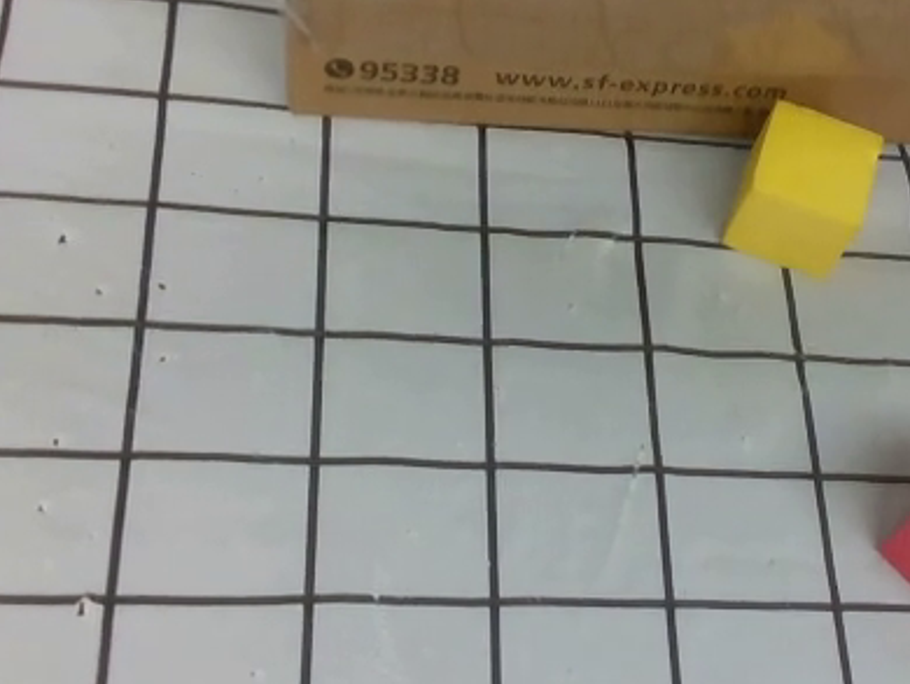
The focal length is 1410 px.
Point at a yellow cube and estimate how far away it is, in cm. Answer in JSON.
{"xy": [810, 173], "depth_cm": 42.4}
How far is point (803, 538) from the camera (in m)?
0.403
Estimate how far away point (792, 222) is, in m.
0.427
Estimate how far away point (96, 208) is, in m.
0.408
